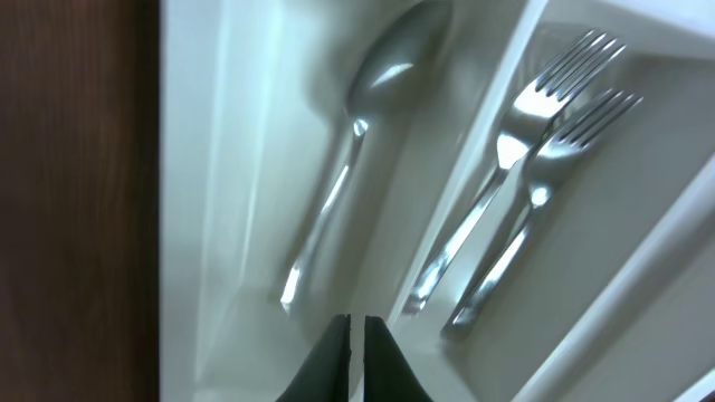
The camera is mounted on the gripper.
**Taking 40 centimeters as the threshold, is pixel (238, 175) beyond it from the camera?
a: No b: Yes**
a

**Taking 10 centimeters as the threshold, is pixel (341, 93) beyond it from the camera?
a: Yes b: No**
a

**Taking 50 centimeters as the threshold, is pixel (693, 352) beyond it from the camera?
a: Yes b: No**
b

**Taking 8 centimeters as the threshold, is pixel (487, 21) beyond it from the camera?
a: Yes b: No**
a

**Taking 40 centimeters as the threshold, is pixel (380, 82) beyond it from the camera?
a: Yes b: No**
b

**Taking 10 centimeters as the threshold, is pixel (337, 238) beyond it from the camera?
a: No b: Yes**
b

